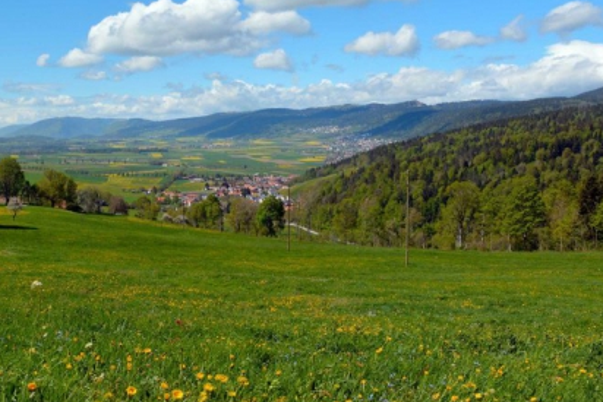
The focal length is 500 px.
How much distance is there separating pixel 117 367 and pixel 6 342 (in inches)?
92.6

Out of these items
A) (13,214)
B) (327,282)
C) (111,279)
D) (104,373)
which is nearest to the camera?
(104,373)

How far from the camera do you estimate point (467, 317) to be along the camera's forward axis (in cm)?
1696

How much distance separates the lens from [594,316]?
19240 millimetres

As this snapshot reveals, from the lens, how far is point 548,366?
818cm

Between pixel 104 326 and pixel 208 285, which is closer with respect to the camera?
pixel 104 326

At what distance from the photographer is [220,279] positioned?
91.3 feet

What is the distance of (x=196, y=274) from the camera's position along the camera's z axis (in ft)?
98.8

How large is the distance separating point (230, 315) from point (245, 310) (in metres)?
1.75

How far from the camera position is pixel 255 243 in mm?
69862

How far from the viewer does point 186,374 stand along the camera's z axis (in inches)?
208

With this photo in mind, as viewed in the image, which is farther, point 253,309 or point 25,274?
point 25,274

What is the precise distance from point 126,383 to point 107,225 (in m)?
75.0

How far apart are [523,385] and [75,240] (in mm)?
54603

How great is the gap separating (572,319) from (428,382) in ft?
45.7

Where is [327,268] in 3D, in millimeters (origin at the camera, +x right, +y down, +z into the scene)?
(2011, 5532, 41772)

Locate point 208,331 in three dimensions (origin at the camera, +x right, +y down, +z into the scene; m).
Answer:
(-1.81, 2.51, 9.69)

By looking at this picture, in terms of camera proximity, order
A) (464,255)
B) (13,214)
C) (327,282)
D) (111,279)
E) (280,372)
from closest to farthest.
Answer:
(280,372), (111,279), (327,282), (464,255), (13,214)

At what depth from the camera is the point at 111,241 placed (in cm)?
5533

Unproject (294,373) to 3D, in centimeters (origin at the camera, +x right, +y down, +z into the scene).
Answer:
(-9, 194, 575)

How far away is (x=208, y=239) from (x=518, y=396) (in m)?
66.2

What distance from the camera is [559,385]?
21.2 ft

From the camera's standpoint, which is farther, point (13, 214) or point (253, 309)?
point (13, 214)
